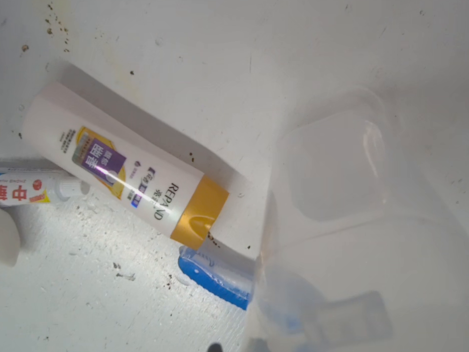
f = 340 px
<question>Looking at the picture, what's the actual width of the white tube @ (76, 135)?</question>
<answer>3.8 cm</answer>
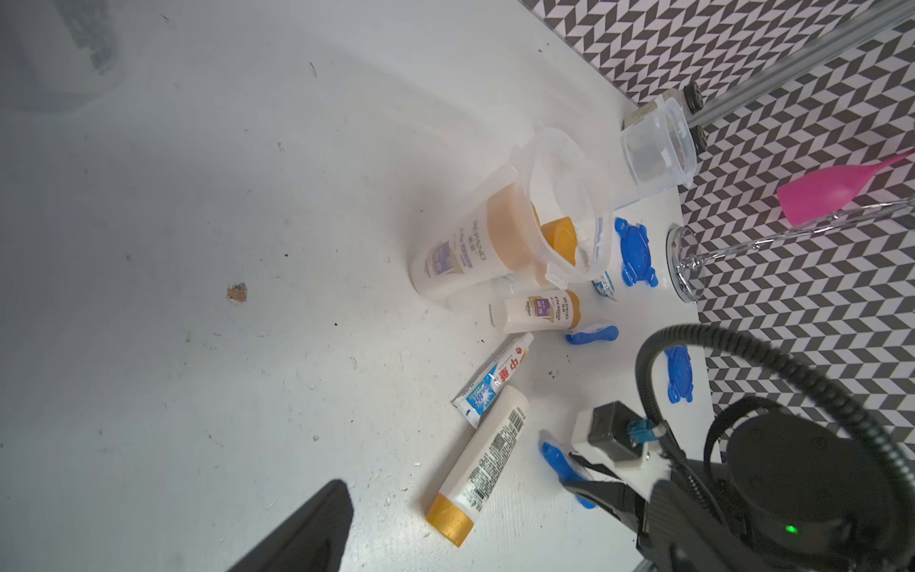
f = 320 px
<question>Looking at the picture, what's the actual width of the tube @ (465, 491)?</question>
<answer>3.6 cm</answer>
